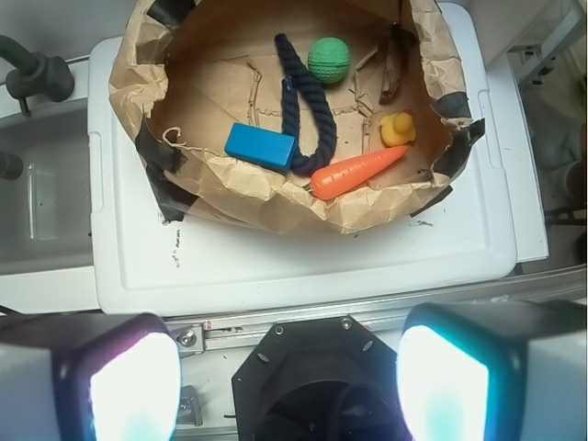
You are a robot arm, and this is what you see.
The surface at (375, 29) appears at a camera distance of 30.5 centimeters.
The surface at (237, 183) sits 19.2 centimeters from the camera.
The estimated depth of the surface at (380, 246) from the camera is 32.5 centimeters.
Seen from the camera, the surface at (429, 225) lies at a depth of 32.7 centimeters.
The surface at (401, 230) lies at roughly 32.6 centimeters from the camera.
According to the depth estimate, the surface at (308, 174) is 30.6 centimeters from the camera.
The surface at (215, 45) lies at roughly 31.3 centimeters from the camera.
